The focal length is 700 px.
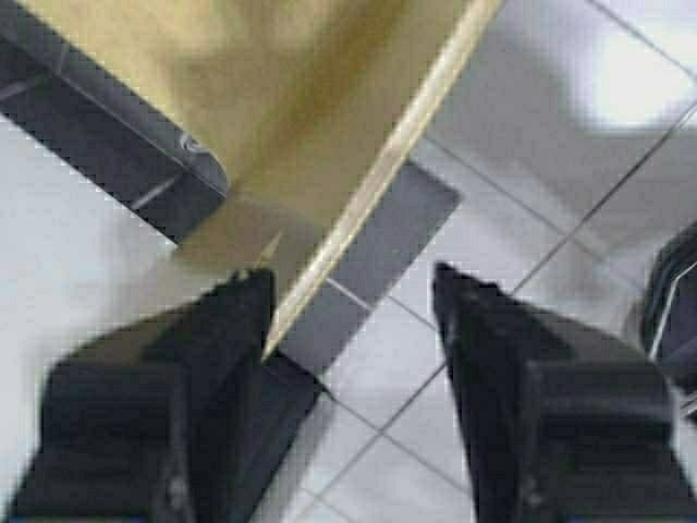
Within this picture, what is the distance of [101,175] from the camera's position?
3.516 feet

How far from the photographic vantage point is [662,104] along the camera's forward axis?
930 millimetres

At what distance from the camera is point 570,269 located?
42.71 inches

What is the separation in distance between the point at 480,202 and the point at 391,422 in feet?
1.609

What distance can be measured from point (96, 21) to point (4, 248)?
1.238 ft

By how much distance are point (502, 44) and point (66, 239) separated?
64.9 centimetres

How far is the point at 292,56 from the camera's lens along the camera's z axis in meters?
0.598

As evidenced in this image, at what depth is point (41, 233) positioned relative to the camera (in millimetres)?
934

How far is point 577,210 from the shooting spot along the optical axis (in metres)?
1.035

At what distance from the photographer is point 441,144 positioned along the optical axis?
1.043 m

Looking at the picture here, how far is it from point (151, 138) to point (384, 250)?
0.437 m

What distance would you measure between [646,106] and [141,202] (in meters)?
0.749

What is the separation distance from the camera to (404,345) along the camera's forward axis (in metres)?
1.230

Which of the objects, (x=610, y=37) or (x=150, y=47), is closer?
(x=150, y=47)

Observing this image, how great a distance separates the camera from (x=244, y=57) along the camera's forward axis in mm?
625

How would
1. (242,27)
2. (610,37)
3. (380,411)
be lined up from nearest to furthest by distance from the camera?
(242,27) → (610,37) → (380,411)

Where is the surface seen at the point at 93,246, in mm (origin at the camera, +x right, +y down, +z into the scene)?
(-397, 2, 967)

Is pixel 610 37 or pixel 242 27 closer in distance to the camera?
pixel 242 27

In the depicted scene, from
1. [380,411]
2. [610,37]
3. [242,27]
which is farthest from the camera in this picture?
[380,411]

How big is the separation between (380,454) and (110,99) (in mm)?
819

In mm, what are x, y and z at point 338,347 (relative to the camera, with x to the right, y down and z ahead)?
(-66, 161, 1111)

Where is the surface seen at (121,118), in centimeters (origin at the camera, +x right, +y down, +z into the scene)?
(-43.7, -21.5, 118.1)

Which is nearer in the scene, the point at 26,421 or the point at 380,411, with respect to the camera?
the point at 26,421
